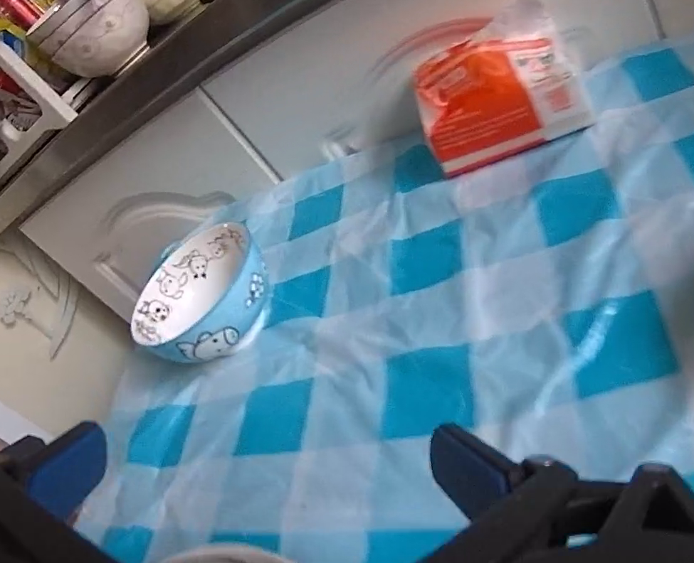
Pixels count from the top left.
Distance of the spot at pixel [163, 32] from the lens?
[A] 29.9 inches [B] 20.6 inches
[B] 20.6 inches
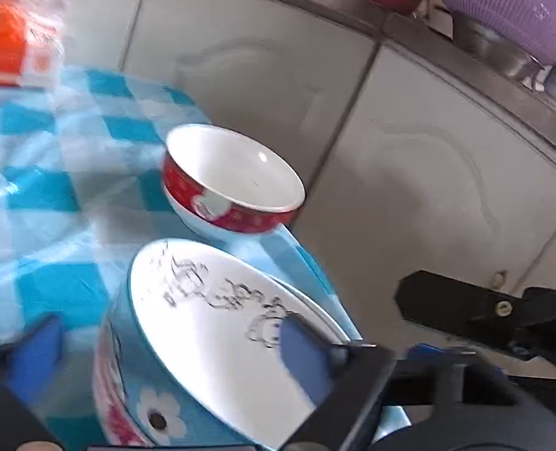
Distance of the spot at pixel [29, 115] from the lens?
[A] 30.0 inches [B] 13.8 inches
[B] 13.8 inches
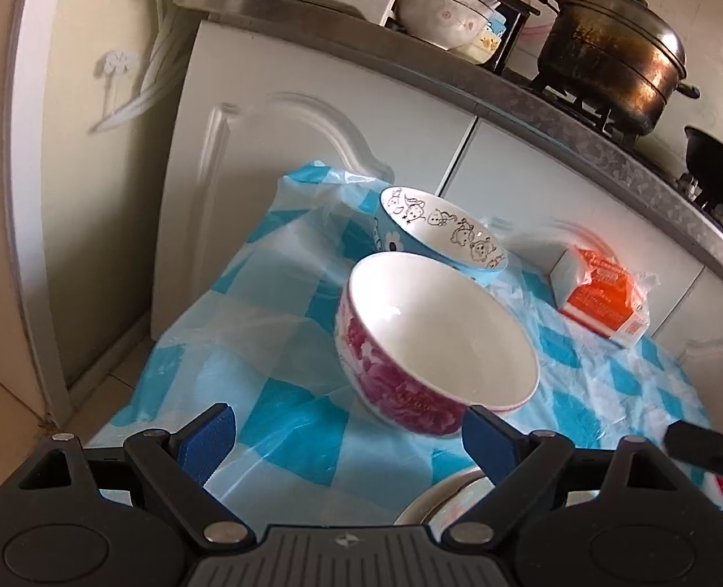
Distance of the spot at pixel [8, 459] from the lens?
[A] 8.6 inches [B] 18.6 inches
[B] 18.6 inches
